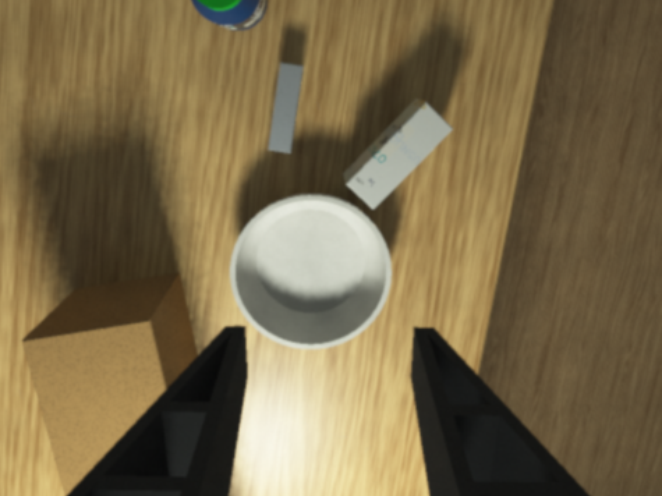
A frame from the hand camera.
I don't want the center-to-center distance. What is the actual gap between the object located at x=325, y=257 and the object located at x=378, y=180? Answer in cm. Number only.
0.8
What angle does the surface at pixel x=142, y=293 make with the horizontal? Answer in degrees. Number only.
90
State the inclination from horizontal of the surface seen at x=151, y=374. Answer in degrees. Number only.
0
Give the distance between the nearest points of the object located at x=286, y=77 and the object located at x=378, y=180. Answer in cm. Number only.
4.3
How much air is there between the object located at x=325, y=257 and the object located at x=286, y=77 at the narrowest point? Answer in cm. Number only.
3.0
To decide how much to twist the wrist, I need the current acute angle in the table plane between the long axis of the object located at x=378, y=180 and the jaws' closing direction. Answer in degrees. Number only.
46
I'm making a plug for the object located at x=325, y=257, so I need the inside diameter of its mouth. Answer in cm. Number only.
11.0
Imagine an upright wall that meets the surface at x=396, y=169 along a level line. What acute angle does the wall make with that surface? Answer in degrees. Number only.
90
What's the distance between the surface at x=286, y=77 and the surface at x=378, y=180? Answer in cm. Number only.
9.8
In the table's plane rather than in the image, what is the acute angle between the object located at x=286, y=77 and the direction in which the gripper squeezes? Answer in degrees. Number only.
81
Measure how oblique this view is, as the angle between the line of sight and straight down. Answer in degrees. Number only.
17
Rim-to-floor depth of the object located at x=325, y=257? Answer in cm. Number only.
2.9
